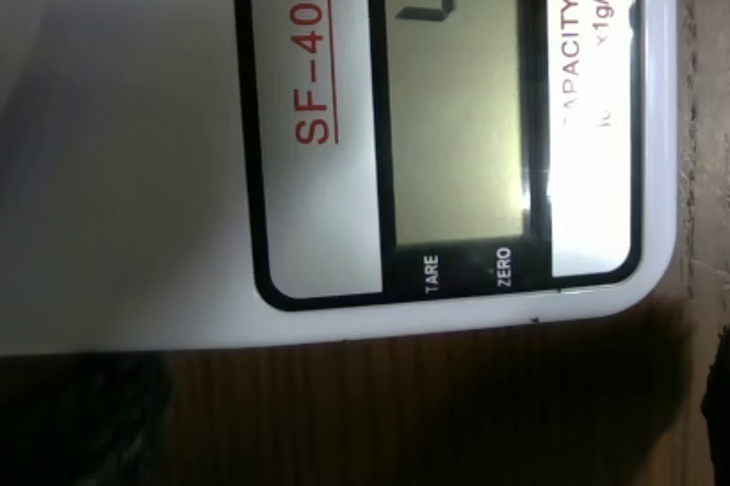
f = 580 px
What's the left-right and up-down distance between where the gripper is pointing and the scale at [81, 79]? A rough figure will do. Don't use digits. Answer: left: forty-seven millimetres, up: forty-nine millimetres
How far does the scale at [81, 79] lie from the point of view of this shot? A rough figure will do. Don't use digits. Answer: seventy-six millimetres
